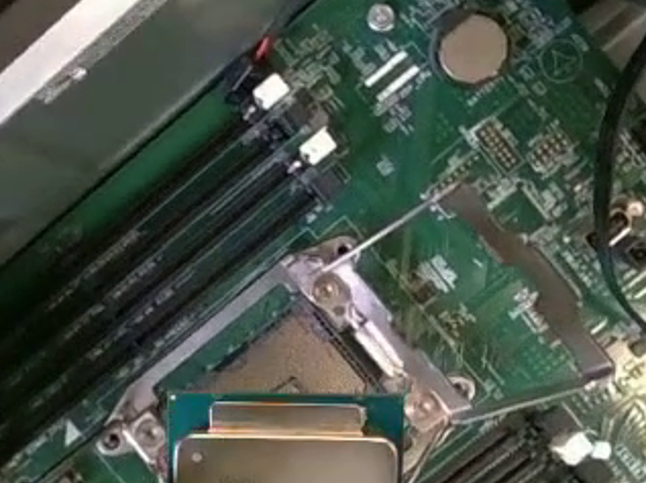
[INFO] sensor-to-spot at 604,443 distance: 25.7 centimetres
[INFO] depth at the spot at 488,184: 25.4 centimetres
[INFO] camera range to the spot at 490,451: 25.3 centimetres
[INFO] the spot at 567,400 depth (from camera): 25.7 centimetres
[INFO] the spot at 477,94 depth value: 25.2 centimetres
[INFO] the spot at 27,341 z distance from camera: 24.4 centimetres
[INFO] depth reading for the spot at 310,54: 24.9 centimetres
